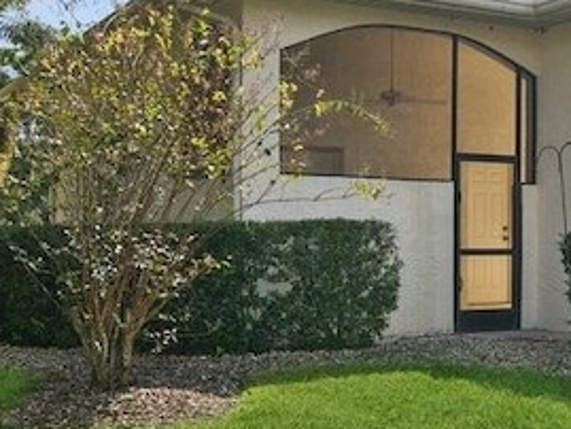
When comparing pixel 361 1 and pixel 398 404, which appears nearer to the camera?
pixel 398 404

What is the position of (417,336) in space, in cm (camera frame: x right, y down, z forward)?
(149, 138, 1077)

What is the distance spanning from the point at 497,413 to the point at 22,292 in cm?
555

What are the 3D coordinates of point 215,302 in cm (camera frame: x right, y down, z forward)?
(-65, 82, 892)

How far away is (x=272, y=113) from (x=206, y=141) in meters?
2.87

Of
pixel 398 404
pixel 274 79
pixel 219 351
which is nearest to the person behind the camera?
pixel 398 404

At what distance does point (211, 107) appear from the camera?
302 inches

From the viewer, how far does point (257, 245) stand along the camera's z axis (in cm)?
903

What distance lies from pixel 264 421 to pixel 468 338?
16.6 ft

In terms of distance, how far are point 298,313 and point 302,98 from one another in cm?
303

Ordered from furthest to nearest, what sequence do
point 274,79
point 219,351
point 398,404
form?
point 274,79, point 219,351, point 398,404

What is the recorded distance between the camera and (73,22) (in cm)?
792

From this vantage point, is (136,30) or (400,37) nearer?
(136,30)

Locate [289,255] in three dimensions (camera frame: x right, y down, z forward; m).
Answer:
(0.04, 0.40, 9.12)

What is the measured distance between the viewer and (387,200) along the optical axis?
432 inches

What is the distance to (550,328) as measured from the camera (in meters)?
11.8

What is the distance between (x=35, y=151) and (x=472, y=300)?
6178mm

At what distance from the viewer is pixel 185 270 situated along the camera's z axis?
25.4ft

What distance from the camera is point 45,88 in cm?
730

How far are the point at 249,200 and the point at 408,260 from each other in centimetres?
216

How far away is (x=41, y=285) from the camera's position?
912 cm

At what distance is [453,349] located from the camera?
9.28 metres
